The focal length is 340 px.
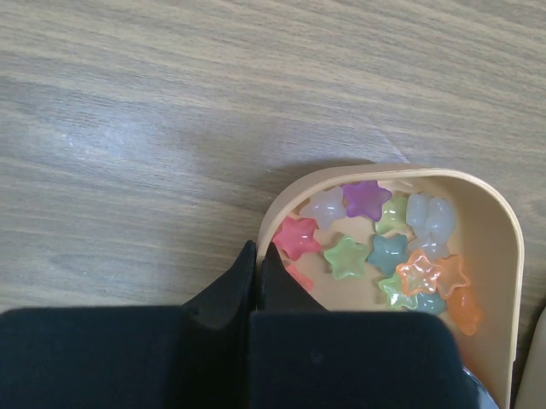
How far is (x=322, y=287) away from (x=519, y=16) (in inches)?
6.90

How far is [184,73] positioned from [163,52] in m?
0.013

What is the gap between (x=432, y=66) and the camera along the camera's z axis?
171mm

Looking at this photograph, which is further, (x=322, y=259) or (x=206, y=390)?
(x=322, y=259)

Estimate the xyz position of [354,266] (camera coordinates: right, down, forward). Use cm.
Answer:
(4.0, 2.9, 16.8)

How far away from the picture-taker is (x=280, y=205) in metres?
0.143

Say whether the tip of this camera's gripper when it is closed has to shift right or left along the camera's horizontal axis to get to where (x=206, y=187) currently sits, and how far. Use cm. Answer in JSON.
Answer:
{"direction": "left", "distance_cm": 2.7}

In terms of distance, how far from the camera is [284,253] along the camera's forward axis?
16.2 cm

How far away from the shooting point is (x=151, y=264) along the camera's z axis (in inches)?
6.48

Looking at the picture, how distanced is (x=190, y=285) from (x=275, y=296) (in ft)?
0.312

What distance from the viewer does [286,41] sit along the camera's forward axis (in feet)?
0.522

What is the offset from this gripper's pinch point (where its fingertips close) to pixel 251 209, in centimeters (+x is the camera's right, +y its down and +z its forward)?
(-0.6, -1.8, 1.9)

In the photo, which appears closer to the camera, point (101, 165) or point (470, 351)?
point (101, 165)

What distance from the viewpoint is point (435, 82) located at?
172 mm

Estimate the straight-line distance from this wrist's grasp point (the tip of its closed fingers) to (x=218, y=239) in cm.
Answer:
2.9

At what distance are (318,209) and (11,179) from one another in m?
0.141

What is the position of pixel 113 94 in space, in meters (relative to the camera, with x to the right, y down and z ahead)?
(-0.074, -0.052, 0.151)

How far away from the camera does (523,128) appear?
0.601ft

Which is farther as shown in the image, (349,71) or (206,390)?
(349,71)

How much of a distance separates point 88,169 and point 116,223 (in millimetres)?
28

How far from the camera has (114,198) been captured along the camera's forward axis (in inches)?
6.21

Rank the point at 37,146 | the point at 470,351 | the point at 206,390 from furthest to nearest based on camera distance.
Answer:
the point at 470,351, the point at 37,146, the point at 206,390

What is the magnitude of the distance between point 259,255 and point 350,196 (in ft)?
0.192

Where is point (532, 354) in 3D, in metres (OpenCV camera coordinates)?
(0.153, 0.086, 0.196)

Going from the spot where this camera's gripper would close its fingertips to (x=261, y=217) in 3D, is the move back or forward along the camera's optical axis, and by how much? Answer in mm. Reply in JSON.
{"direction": "forward", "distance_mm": 20}

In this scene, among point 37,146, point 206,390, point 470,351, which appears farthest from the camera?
point 470,351

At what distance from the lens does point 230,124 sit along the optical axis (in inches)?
6.33
